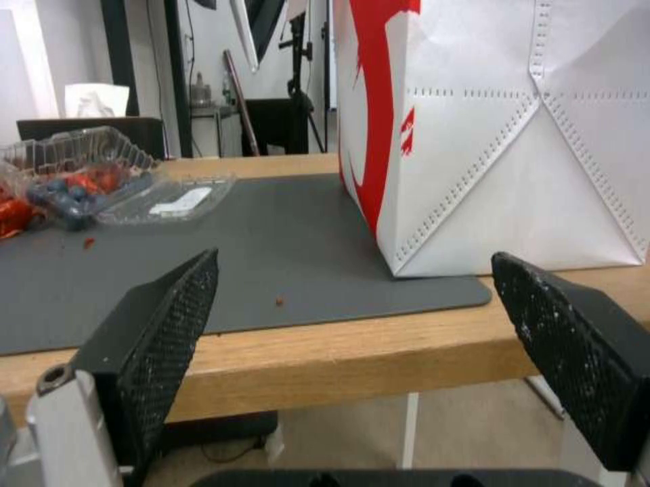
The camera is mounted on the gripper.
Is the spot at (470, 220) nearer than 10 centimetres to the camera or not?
No
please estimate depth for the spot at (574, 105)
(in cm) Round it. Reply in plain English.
The depth is 21 centimetres.
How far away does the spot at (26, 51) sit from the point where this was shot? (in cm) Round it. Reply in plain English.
That's 66 centimetres.
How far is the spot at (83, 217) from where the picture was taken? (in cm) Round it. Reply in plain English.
35 centimetres.
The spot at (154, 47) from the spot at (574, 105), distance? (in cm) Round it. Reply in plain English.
Somewhere around 128 centimetres.
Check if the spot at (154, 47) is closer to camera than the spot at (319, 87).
Yes
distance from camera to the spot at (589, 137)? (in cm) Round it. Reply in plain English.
21 centimetres or so.
